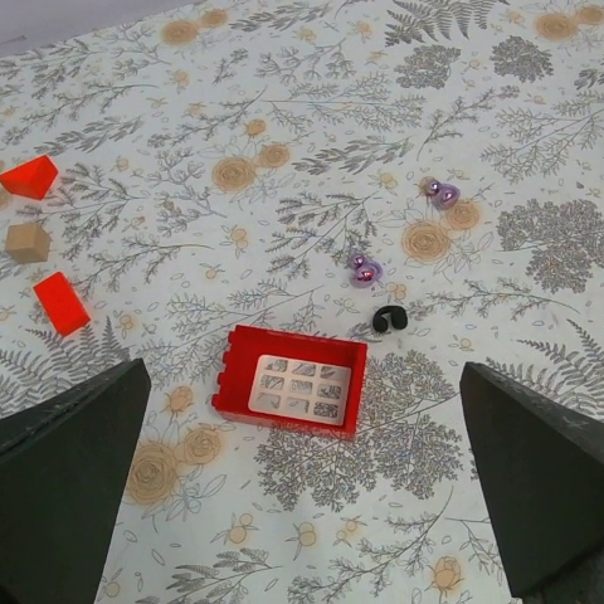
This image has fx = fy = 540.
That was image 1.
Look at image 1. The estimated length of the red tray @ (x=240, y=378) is 0.099 meters.
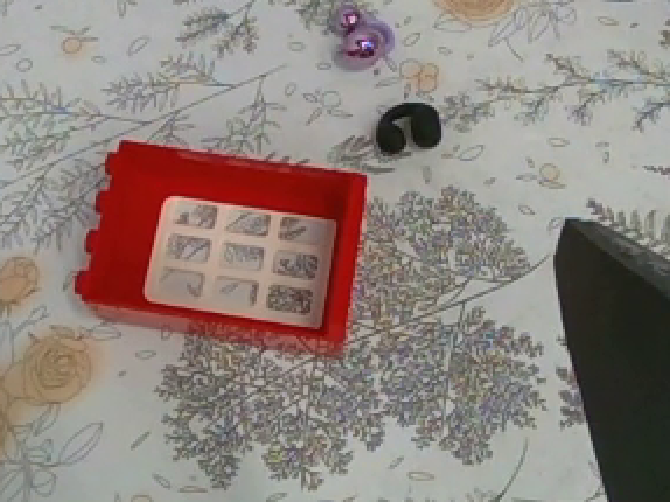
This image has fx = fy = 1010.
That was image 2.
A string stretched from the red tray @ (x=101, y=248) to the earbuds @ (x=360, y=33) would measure 0.139 meters.
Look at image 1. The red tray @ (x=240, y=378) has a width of 0.068 meters.
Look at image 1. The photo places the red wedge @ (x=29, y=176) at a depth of 0.477 meters.
